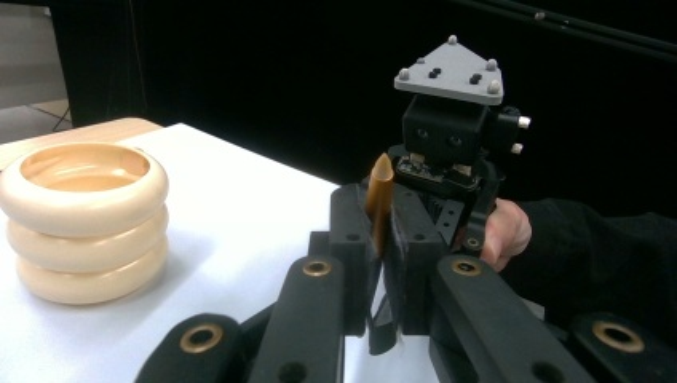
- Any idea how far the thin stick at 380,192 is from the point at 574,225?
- Close to 10.1in.
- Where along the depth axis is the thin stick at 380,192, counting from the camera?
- Maybe 3.7in.
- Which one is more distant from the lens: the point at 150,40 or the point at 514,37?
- The point at 150,40, by depth.
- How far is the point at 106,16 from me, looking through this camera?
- The point at 106,16 sits about 43.5in away.
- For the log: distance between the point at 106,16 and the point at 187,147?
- Straight line: 36.3in.
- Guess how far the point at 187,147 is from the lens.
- Its depth is about 20.6in.
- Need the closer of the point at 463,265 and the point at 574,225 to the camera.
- The closer one is the point at 463,265.
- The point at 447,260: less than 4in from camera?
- Yes
